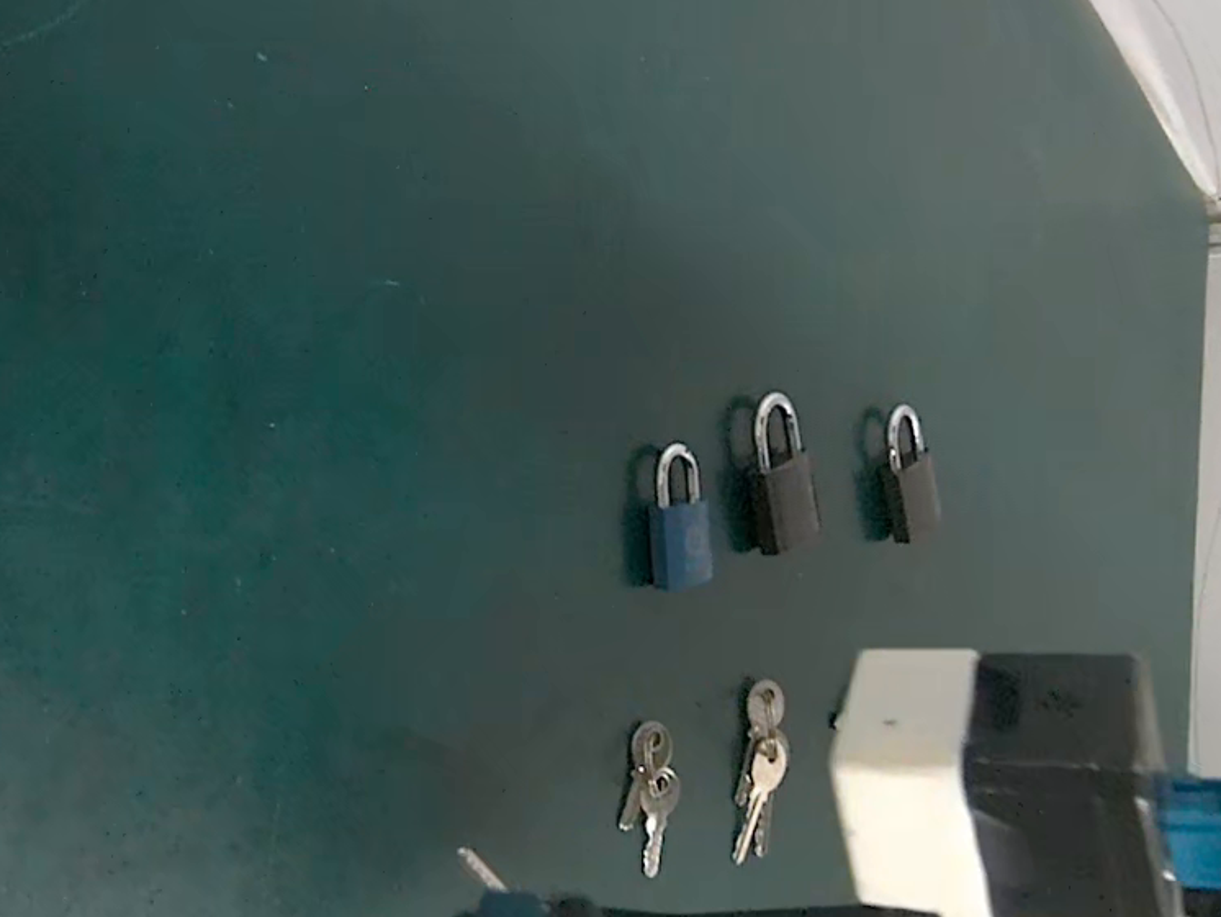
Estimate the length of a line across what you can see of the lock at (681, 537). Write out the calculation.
True size ≈ 4.5 cm
Edge pixels: (681, 442), (681, 590)
Size in pixels = 590 - 442 = 148 px
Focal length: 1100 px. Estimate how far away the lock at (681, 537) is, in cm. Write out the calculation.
Distance = focal length * true size / size in pixels = 1100 * 4.5 / 148 = 33.4 cm
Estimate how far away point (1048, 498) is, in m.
0.580
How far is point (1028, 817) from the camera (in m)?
0.158
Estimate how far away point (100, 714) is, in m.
0.226
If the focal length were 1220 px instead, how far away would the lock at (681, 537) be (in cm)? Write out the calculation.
Distance = focal length * true size / size in pixels = 1220 * 4.5 / 148 = 37.1 cm
